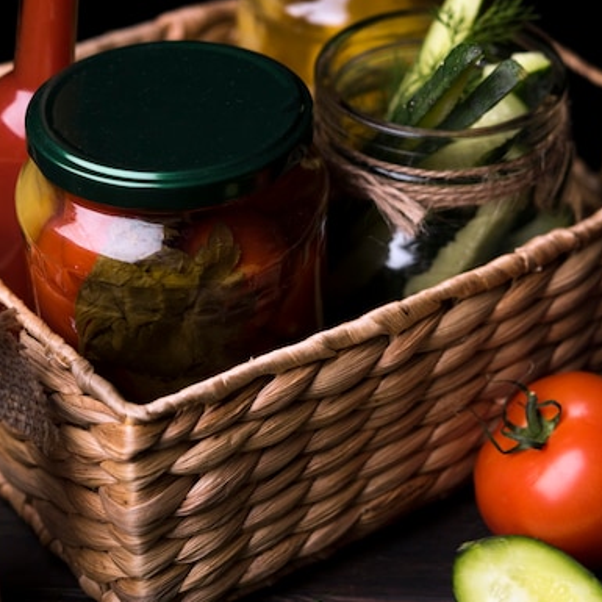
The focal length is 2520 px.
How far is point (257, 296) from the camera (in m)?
0.751
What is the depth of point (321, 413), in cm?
76.6
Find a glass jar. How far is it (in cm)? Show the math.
Position in the image: (172, 210)
Opposite edges: (172, 41), (179, 388)
Span in pixels = sqrt((179 - 172)**2 + (388 - 41)**2) = 347 px
Real span ~ 10.3 cm
Distance from the camera = focal length * real span / span in pixels = 2520 * 10.3 / 347 = 74.8 cm
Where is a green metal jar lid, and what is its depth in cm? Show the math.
Position in the image: (169, 125)
Opposite edges: (25, 132), (310, 113)
Span in pixels = sqrt((310 - 25)**2 + (132 - 113)**2) = 286 px
Real span ~ 8.5 cm
Distance from the camera = focal length * real span / span in pixels = 2520 * 8.5 / 286 = 74.9 cm
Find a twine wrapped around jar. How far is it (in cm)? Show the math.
Position in the image: (446, 186)
Opposite edges: (336, 180), (568, 164)
Span in pixels = sqrt((568 - 336)**2 + (180 - 164)**2) = 233 px
Real span ~ 7.4 cm
Distance from the camera = focal length * real span / span in pixels = 2520 * 7.4 / 233 = 80.0 cm
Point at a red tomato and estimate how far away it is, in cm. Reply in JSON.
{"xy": [574, 468], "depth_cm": 78.8}
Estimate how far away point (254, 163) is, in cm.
73.7
